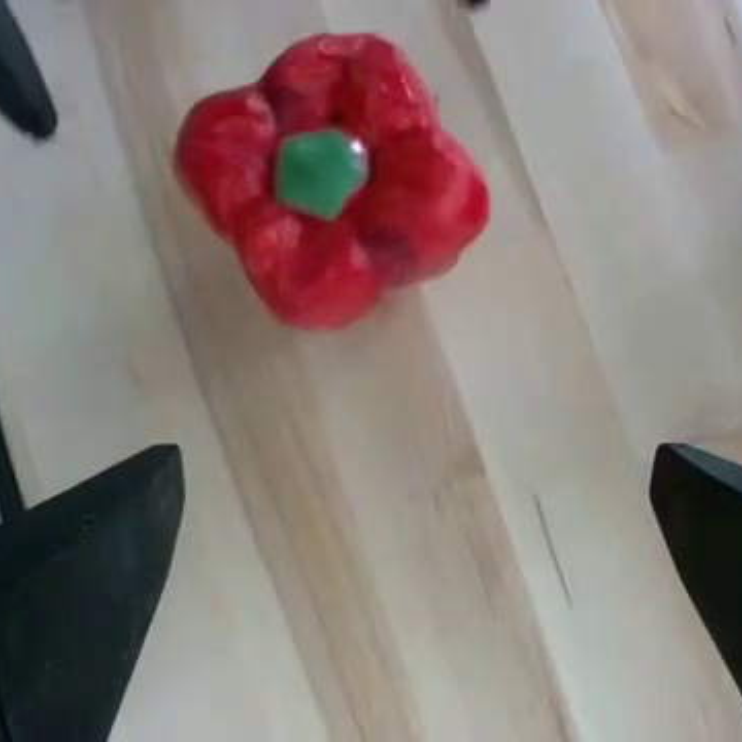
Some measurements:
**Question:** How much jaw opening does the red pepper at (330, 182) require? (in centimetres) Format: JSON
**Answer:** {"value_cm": 6}

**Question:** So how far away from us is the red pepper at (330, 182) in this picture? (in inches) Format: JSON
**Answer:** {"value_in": 6}

